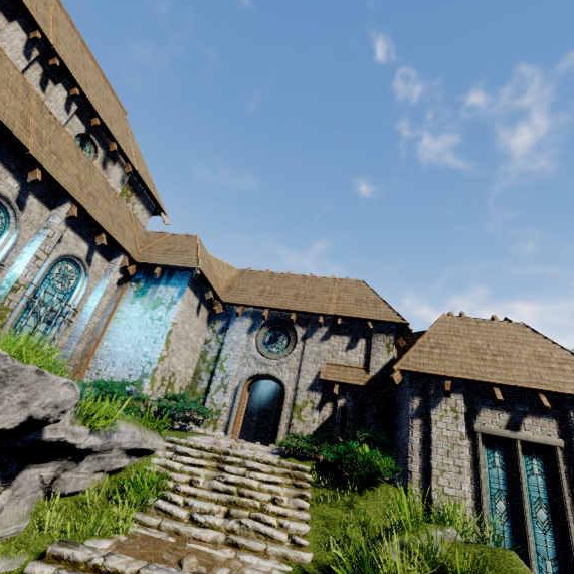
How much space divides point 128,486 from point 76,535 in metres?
1.61

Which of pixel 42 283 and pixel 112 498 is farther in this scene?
pixel 42 283

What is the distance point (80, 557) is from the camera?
16.9 ft

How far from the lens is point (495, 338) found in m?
11.6

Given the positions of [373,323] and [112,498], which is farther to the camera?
[373,323]

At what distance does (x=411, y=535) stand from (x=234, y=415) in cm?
937

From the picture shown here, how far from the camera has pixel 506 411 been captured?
9593 millimetres

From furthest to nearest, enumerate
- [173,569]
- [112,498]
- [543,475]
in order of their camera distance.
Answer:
[543,475]
[112,498]
[173,569]

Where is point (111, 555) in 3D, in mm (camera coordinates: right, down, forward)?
(-2936, 4497, 5323)

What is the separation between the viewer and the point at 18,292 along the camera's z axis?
952 centimetres

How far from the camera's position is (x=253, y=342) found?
49.3 ft

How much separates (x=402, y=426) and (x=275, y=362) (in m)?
5.88

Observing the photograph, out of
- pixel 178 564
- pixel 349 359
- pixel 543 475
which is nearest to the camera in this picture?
pixel 178 564

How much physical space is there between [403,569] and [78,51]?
2317 cm

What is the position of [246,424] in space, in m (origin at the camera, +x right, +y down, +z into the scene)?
(-2.29, 7.94, 18.29)

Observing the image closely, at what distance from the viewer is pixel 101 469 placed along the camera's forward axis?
7.23 meters

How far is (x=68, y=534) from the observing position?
5.81 meters

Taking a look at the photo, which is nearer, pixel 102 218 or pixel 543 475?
pixel 543 475

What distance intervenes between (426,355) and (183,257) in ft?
35.1

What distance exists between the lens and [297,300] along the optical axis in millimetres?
15972

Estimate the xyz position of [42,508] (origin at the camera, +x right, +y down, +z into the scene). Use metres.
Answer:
(-4.69, 4.26, 6.17)

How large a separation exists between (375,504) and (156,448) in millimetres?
6236

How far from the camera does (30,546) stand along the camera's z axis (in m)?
5.53
